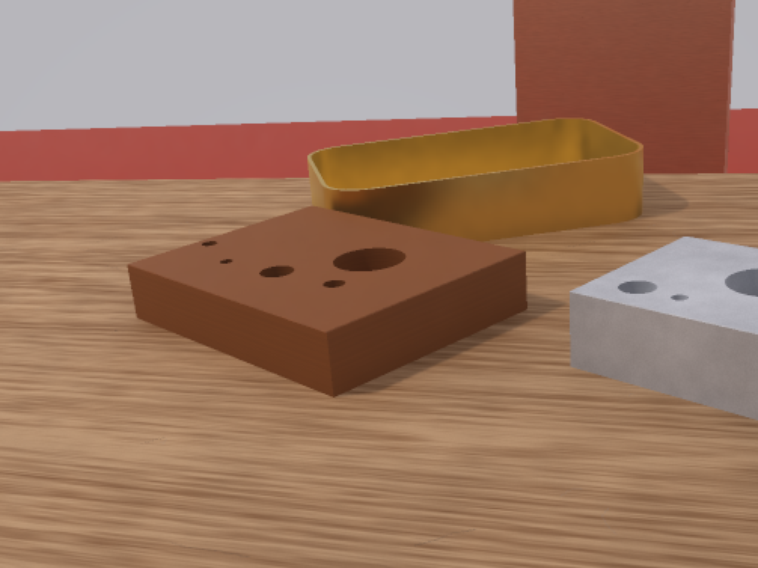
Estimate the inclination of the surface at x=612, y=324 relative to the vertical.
about 0°
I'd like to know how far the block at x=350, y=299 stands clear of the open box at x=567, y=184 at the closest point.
about 7mm
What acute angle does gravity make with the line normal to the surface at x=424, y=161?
about 90°
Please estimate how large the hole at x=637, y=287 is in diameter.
about 19mm
